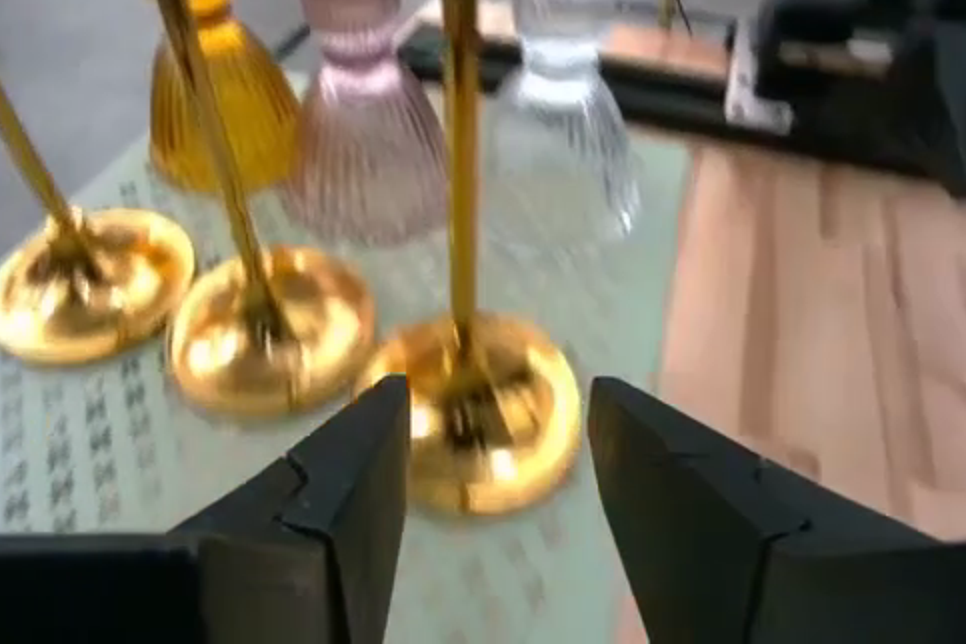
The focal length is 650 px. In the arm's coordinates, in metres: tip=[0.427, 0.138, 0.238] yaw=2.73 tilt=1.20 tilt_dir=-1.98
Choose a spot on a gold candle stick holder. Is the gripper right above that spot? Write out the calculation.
Gold candle stick holder: at (93, 281)
Spot straight below the gripper: (485, 620)
Offset right in the image: about -0.122 m
Offset up in the image: about 0.087 m
Image right, in the arm's axes = (cos(yaw), sin(yaw)) = (cos(2.73), sin(2.73)) = (-0.916, 0.400)
Image up, in the arm's axes = (-sin(yaw), cos(yaw)) = (-0.400, -0.916)
Move = offset right * image right + offset up * image up = -0.122 * (-0.916, 0.400) + 0.087 * (-0.400, -0.916) = (0.077, -0.128) m
New position = tip + move = (0.427, 0.138) + (0.077, -0.128) = (0.504, 0.010) m
Distance to move = sqrt(0.077^2 + (-0.128)^2) = 0.149 m
Lined up (within 0.02 m)? 0.149 >= 0.02, so no
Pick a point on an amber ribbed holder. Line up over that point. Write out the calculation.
Amber ribbed holder: at (253, 91)
Spot straight below the gripper: (485, 620)
Offset right in the image: about -0.085 m
Offset up in the image: about 0.172 m
Image right, in the arm's axes = (cos(yaw), sin(yaw)) = (cos(2.73), sin(2.73)) = (-0.916, 0.400)
Image up, in the arm's axes = (-sin(yaw), cos(yaw)) = (-0.400, -0.916)
Move = offset right * image right + offset up * image up = -0.085 * (-0.916, 0.400) + 0.172 * (-0.400, -0.916) = (0.009, -0.192) m
New position = tip + move = (0.427, 0.138) + (0.009, -0.192) = (0.436, -0.054) m
Distance to move = sqrt(0.009^2 + (-0.192)^2) = 0.192 m
Lined up before moving (within 0.02 m)? 0.192 >= 0.02, so no
